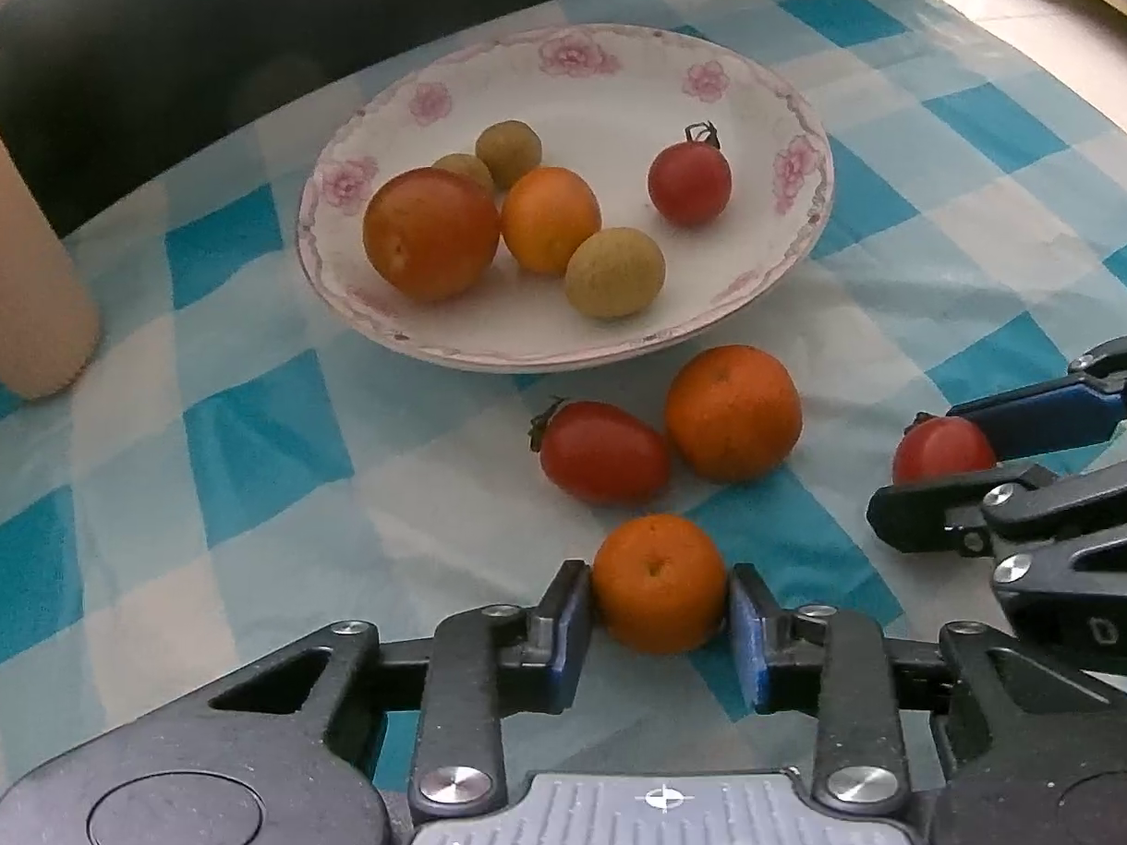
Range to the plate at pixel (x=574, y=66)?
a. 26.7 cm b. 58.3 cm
a
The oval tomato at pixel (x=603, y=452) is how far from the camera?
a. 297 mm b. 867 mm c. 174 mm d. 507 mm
c
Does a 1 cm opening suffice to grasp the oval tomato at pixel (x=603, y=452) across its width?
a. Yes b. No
b
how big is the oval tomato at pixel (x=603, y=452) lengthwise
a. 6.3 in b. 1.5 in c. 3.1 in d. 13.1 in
b
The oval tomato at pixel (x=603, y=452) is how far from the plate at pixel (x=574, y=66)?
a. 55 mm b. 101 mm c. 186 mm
c
